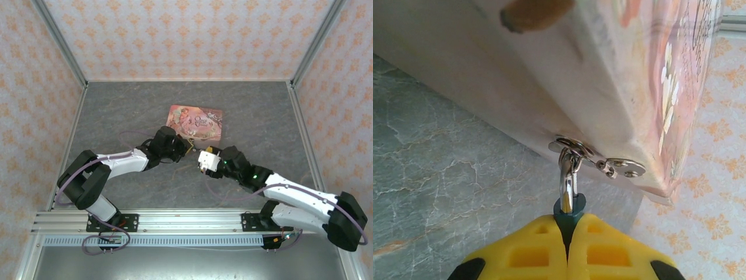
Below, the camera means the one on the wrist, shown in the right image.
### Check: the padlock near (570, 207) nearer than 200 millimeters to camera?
yes

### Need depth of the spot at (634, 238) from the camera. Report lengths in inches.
around 25.6 inches

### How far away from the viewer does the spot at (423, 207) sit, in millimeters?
around 140 millimeters

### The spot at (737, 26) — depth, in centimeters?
around 62.2 centimeters

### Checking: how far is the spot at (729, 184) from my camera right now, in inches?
around 22.8 inches

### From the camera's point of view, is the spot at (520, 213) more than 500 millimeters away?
no

